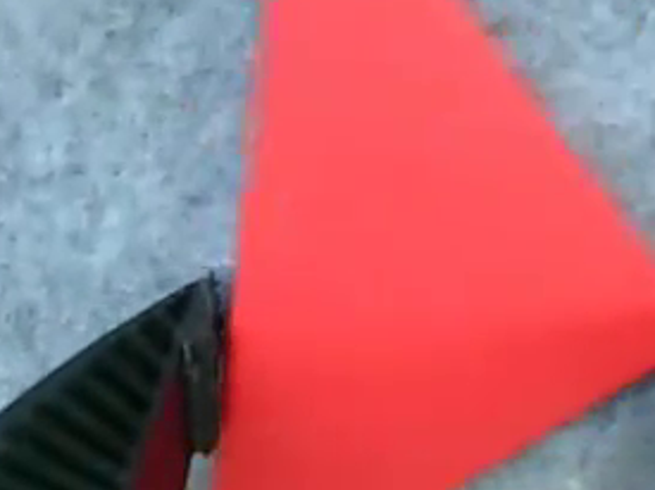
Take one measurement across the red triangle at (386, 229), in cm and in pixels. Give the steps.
Actual size ≈ 4.2 cm
Edges: (240, 214), (653, 259)
Size in pixels = √((653 − 240)² + (259 − 214)²) = 415 px
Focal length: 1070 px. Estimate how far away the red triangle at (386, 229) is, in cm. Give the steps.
Depth = focal length × actual size ÷ size in pixels = 1070 × 4.2 ÷ 415 = 10.8 cm
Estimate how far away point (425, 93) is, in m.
0.103
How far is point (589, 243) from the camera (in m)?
0.108
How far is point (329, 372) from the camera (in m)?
0.116
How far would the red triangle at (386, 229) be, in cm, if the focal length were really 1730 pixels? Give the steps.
Depth = focal length × actual size ÷ size in pixels = 1730 × 4.2 ÷ 415 = 17.5 cm
